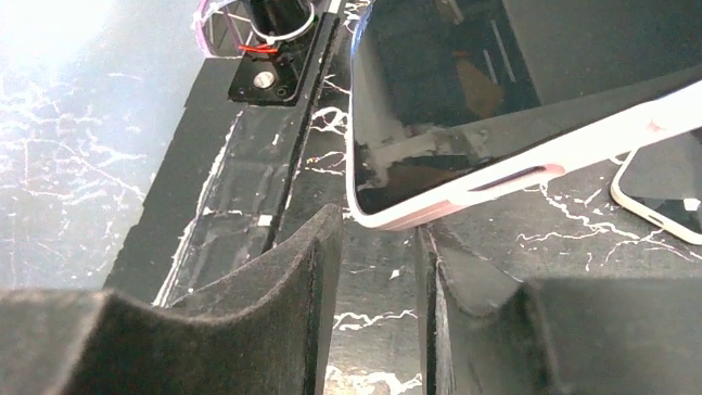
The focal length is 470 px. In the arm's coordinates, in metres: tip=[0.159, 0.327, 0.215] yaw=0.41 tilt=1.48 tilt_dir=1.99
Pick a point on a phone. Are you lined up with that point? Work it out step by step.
Phone: at (643, 22)
Where the gripper would land if it went straight down: (375, 213)
Error right in the picture: about 0.052 m
Error up in the picture: about -0.015 m (as if seen from straight overhead; perspective puts the point's pixel above the landing spot)
Picture right, in the arm's axes = (cos(yaw), sin(yaw)) = (cos(0.41), sin(0.41)) = (0.917, 0.399)
Picture up, in the arm's axes = (-sin(yaw), cos(yaw)) = (-0.399, 0.917)
Move = error right * picture right + error up * picture up = 0.052 * (0.917, 0.399) + (-0.015) * (-0.399, 0.917) = (0.054, 0.007) m
New position = tip + move = (0.159, 0.327) + (0.054, 0.007) = (0.213, 0.334) m
Length of the move = sqrt(0.054^2 + 0.007^2) = 0.054 m
Lined up (within 0.02 m)? 0.054 >= 0.02, so no
